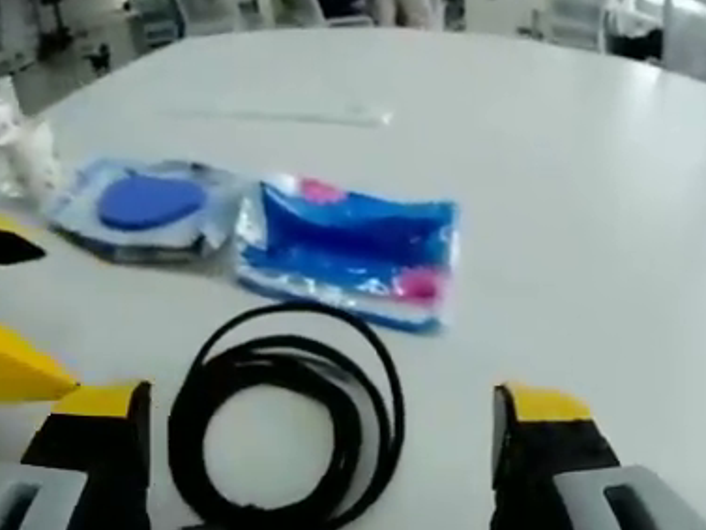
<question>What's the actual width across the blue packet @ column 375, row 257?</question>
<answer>13.4 centimetres.</answer>
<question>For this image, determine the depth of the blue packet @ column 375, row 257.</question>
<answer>24.0 centimetres.</answer>
